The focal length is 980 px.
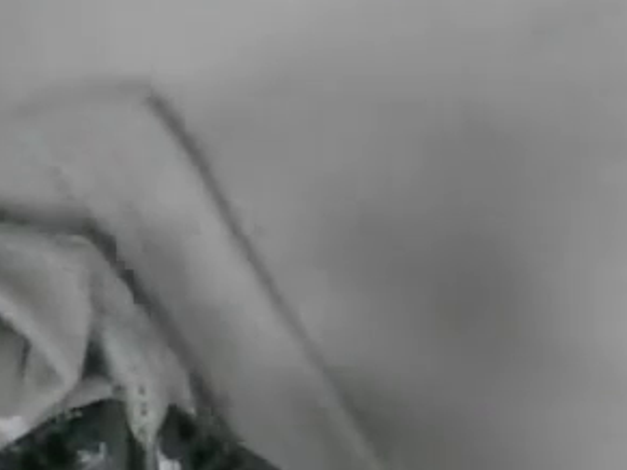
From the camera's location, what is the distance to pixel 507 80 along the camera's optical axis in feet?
0.54

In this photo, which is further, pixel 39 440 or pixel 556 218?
pixel 556 218

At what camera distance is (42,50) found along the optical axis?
0.14 meters

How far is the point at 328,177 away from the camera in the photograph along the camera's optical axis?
0.517ft

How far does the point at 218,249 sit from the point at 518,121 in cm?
5.4

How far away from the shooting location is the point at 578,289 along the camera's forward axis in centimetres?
17.4

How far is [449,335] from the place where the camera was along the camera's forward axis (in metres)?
0.17

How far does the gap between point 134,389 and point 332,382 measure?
1.41 inches

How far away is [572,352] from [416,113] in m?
0.05

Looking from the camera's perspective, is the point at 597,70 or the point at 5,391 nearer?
the point at 5,391

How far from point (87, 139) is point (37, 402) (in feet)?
0.13

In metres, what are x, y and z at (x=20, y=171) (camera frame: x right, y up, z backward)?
(-0.042, 0.009, -0.138)

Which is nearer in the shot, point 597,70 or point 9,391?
point 9,391

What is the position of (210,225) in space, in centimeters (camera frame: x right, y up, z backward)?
(-1.6, 0.2, -15.0)

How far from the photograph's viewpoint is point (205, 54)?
147 mm

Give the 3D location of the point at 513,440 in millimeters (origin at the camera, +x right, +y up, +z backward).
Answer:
(34, -36, -175)

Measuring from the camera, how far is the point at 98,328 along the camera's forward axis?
13.8 cm

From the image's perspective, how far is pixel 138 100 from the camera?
0.14 meters

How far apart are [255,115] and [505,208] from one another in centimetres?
4.6

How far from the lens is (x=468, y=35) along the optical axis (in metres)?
0.16
